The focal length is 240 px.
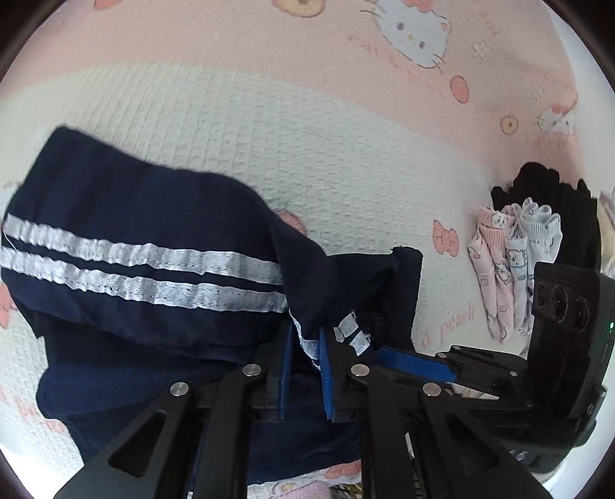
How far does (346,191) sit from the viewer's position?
0.168 m

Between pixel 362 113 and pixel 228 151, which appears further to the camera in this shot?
pixel 362 113

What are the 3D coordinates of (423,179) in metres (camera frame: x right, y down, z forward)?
(0.120, -0.083, 0.206)

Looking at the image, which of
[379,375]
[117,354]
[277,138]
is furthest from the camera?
[277,138]

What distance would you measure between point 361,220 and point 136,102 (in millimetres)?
191

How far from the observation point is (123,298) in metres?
0.103

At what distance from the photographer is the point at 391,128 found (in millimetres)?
197

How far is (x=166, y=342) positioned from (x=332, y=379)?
0.311ft

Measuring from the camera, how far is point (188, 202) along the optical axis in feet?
0.399

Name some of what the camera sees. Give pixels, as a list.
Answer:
- black garment [554, 207]

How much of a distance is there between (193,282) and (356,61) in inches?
11.00

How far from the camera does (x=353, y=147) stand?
0.567ft

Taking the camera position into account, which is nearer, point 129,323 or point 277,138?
point 129,323

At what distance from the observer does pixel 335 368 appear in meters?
0.083

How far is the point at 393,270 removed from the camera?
0.152m

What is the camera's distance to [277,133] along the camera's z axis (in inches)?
5.91

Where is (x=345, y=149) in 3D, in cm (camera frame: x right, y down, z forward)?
(3.3, -8.8, 17.0)

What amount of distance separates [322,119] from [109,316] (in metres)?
0.202
